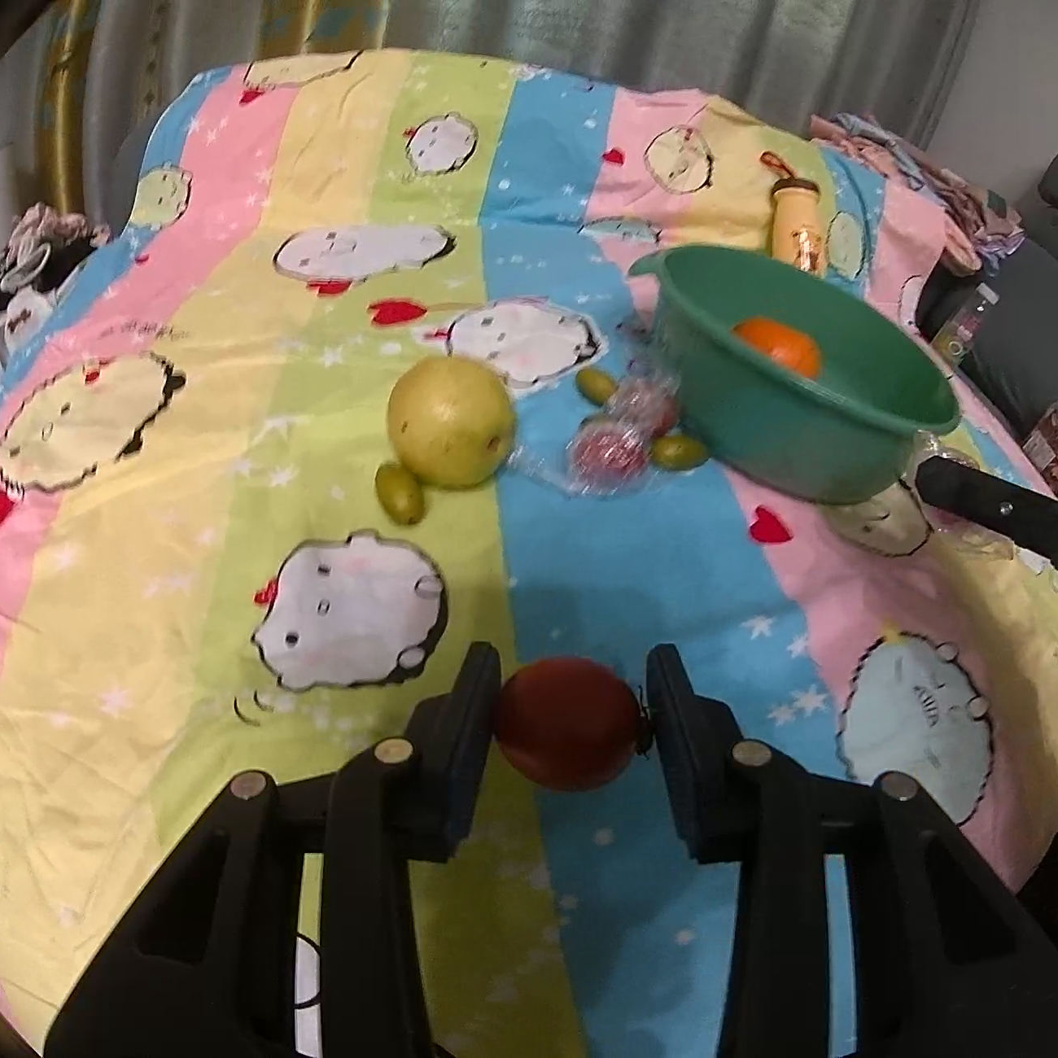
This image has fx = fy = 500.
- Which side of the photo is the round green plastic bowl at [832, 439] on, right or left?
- right
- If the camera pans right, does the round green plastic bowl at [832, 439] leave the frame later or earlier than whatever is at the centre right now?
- later
